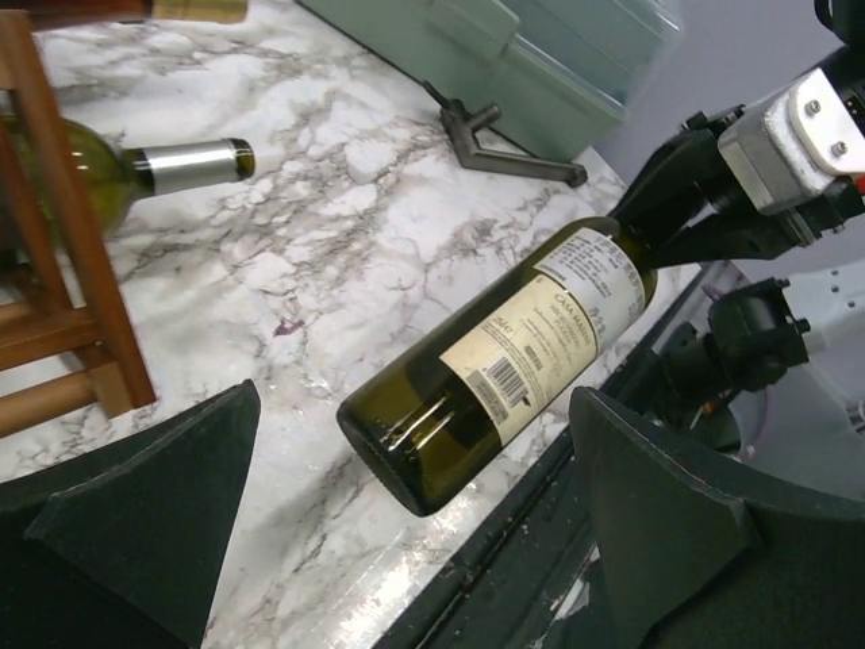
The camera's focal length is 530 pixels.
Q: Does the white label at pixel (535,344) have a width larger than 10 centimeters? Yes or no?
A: no
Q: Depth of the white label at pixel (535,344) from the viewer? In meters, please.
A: around 0.273 meters
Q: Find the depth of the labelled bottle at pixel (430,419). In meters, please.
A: around 0.251 meters
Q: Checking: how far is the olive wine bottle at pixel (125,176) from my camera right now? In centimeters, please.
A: around 30.2 centimeters
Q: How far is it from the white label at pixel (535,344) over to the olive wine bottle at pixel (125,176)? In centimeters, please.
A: around 25.1 centimeters
